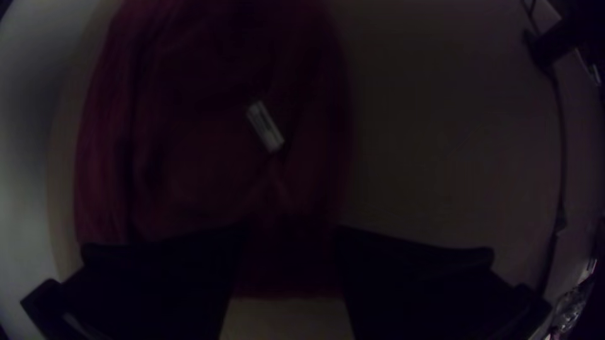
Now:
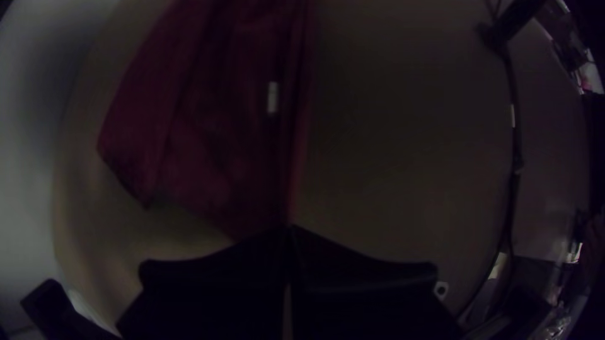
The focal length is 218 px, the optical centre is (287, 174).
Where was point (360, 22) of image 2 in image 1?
[394, 28]
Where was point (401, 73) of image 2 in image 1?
[462, 124]
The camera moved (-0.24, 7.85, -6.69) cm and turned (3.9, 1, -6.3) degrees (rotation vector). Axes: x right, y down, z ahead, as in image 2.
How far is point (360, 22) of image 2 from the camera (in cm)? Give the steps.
In image 1: (394, 28)
Lens distortion: too large to triangulate
Depth ≈ 16.9 cm
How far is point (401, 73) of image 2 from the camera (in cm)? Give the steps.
In image 1: (462, 124)
Lens distortion: too large to triangulate
Depth ≈ 16.0 cm
